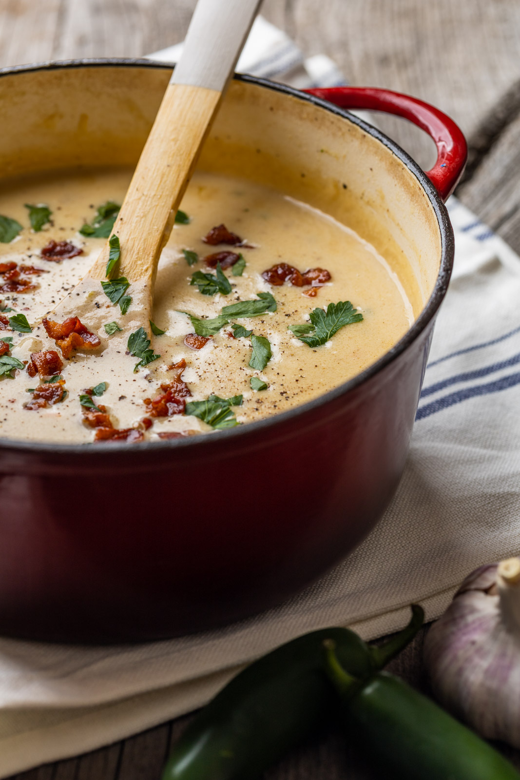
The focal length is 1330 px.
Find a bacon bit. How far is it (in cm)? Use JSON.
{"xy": [297, 277], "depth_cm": 64.3}
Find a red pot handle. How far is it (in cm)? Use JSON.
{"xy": [415, 115], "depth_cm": 62.0}
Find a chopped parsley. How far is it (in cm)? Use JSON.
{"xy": [326, 323], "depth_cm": 62.1}
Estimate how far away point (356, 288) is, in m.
0.65
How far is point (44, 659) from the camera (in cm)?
53.3
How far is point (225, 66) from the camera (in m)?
0.64
